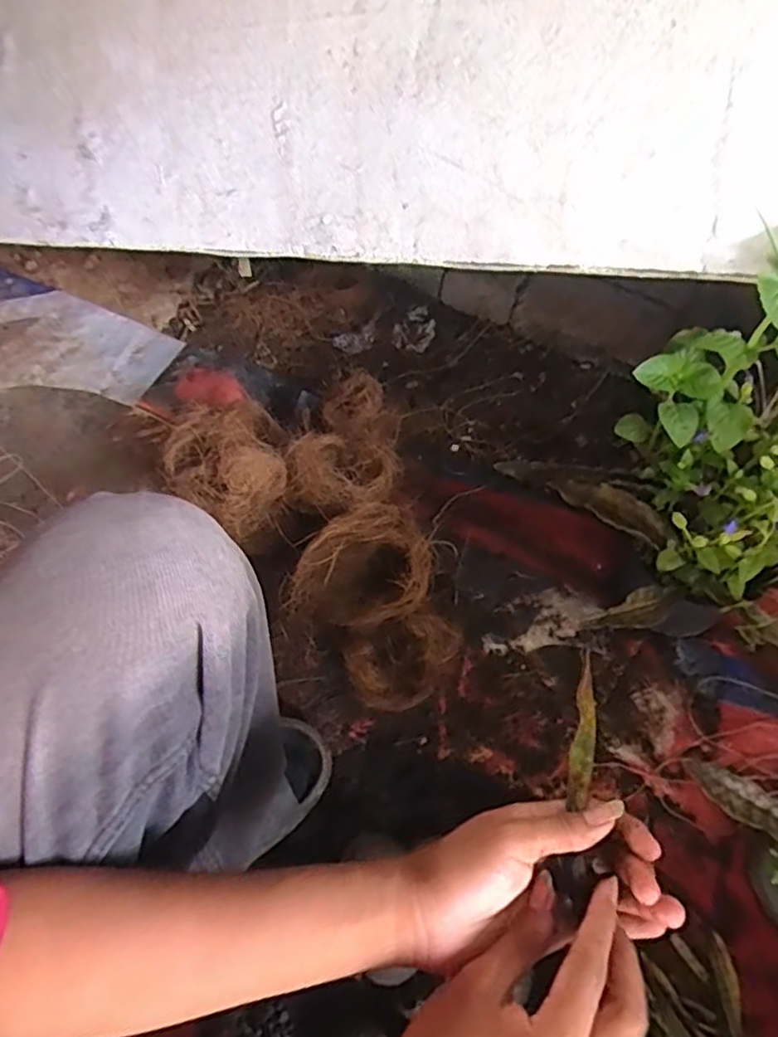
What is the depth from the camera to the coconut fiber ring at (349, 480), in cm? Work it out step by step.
Edge pixels: (287, 471), (400, 471)
Actual span across the view: about 11.6 cm
Span in pixels = 400 - 287 = 113 px
Focal length: about 660 px
Distance = focal length * actual span / span in pixels = 660 * 11.6 / 113 = 67.8 cm
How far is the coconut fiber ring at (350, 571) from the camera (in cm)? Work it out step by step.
Edge pixels: (291, 575), (432, 575)
Actual span across the view: about 13.3 cm
Span in pixels = 432 - 291 = 141 px
Distance = focal length * actual span / span in pixels = 660 * 13.3 / 141 = 62.3 cm
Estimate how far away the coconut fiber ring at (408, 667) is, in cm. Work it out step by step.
Edge pixels: (341, 652), (458, 652)
Actual span across the view: about 11.9 cm
Span in pixels = 458 - 341 = 117 px
Distance = focal length * actual span / span in pixels = 660 * 11.9 / 117 = 67.1 cm
